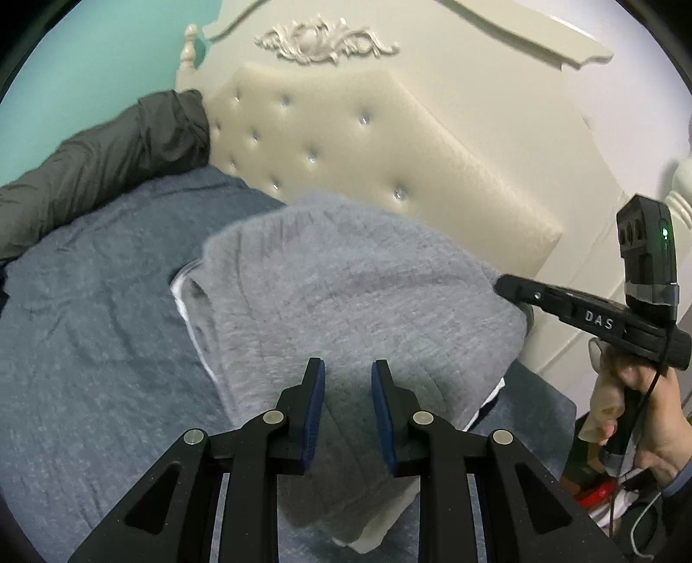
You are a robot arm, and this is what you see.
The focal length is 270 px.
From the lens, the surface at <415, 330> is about 16 centimetres away.
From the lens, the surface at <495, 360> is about 15 centimetres away.
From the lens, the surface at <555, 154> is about 23 centimetres away.
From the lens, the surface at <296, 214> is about 23 centimetres away.
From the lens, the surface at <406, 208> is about 40 centimetres away.
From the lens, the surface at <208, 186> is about 60 centimetres away.
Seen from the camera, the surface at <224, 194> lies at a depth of 58 centimetres.
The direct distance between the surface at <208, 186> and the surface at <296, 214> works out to 54 centimetres.
